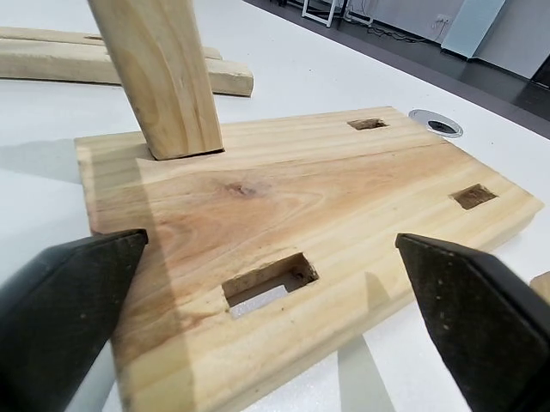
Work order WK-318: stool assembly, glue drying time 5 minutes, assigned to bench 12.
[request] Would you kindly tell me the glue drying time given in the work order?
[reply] 5 minutes
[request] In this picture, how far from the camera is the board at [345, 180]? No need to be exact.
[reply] 15 cm, roughly.
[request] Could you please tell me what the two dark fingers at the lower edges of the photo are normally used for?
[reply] Gripping and holding objects
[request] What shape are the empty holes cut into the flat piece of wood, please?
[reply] Rectangular
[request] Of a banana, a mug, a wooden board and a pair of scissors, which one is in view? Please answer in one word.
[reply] Board
